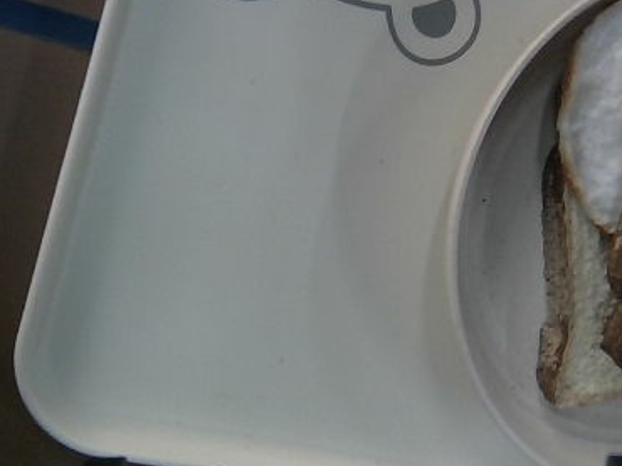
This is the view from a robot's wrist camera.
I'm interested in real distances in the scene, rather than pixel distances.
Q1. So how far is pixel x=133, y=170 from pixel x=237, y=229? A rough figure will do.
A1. 4 centimetres

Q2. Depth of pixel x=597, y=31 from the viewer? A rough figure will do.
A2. 26 centimetres

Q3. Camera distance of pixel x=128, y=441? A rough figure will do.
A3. 25 centimetres

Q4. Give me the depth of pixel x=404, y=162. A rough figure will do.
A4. 27 centimetres

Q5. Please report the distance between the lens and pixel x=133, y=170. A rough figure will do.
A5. 24 centimetres

